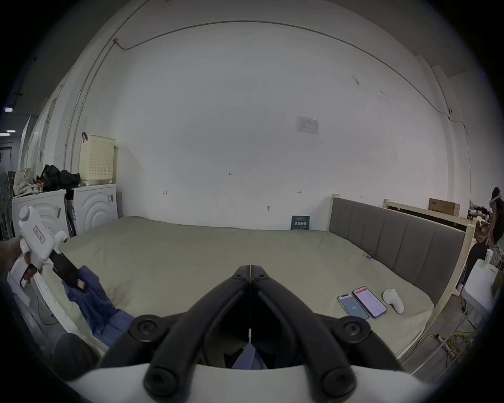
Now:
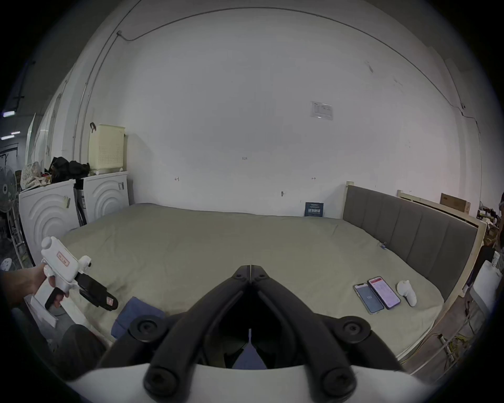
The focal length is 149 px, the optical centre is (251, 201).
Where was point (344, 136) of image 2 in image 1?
[329, 149]
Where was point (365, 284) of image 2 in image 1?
[349, 295]
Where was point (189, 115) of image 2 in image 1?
[178, 129]
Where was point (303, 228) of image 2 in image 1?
[289, 241]
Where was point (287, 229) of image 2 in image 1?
[273, 244]
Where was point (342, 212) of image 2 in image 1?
[329, 224]
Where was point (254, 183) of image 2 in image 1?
[240, 198]
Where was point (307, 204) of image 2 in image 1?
[293, 217]
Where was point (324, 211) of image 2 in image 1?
[310, 224]
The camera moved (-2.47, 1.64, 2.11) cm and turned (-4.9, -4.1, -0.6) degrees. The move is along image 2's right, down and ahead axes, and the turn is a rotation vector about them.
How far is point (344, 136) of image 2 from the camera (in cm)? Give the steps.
In image 1: (329, 149)
Lens distortion: too large to triangulate
Depth ≈ 113.2 cm
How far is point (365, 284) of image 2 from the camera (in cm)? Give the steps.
In image 1: (349, 295)
Lens distortion: too large to triangulate
Depth ≈ 40.0 cm
